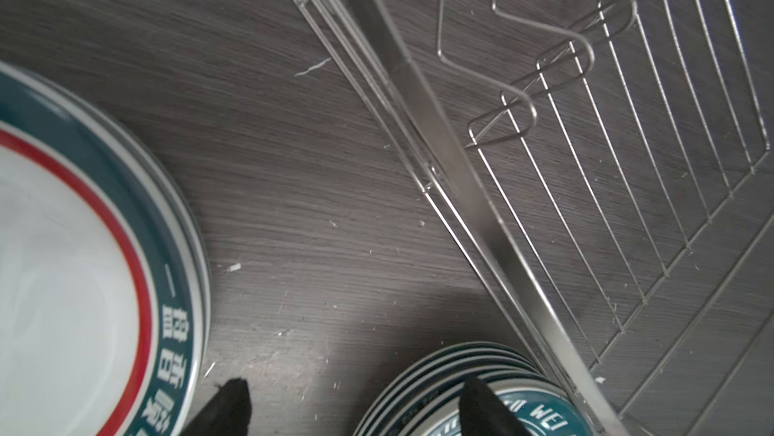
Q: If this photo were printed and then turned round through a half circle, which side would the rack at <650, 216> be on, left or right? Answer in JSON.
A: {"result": "left"}
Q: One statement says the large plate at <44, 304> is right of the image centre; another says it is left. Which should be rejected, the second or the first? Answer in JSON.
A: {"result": "the first"}
